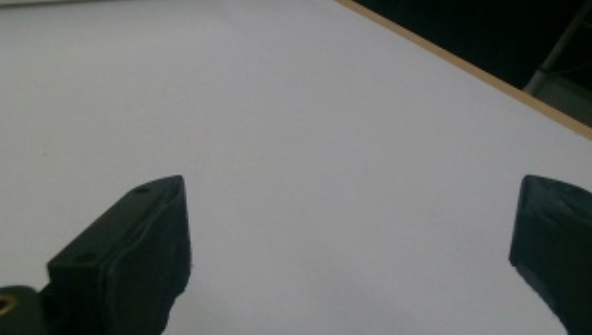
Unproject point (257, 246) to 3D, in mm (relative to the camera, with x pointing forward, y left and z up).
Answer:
(191, 17, -36)

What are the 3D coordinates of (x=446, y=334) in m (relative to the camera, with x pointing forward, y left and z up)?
(0.178, -0.066, -0.073)

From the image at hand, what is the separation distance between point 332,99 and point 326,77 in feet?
0.120

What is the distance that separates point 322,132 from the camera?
27.7 centimetres

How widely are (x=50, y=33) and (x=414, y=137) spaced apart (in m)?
0.263

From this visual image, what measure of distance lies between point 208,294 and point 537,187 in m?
0.127

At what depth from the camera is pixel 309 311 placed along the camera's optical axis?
17.2cm

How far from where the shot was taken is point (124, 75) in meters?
0.271

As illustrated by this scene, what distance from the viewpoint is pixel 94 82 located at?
25.7 centimetres

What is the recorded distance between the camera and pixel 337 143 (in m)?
0.271

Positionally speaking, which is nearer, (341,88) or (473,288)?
(473,288)

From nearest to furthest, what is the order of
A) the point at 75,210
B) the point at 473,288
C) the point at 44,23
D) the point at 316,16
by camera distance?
the point at 75,210 < the point at 473,288 < the point at 44,23 < the point at 316,16

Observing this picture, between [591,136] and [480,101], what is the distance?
0.527 feet

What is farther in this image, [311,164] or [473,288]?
[311,164]

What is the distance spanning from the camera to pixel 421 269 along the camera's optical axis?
204 mm

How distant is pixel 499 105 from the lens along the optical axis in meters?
0.391

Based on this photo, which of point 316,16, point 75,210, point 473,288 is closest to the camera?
point 75,210

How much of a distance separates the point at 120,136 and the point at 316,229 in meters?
0.116

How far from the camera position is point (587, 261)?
0.073 metres

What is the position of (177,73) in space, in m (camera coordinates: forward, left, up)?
(0.289, 0.081, 0.065)

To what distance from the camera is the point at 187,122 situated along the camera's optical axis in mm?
249

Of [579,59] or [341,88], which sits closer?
[341,88]

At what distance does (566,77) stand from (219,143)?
170.3 centimetres
